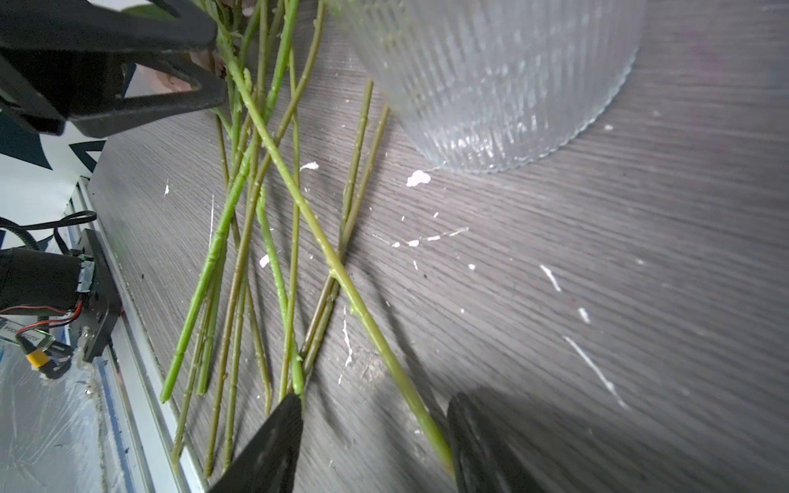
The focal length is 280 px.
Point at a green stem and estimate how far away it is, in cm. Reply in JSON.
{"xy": [401, 377], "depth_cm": 10.5}
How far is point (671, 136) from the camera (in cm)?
8.4
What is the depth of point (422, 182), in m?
0.127
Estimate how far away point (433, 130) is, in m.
0.098
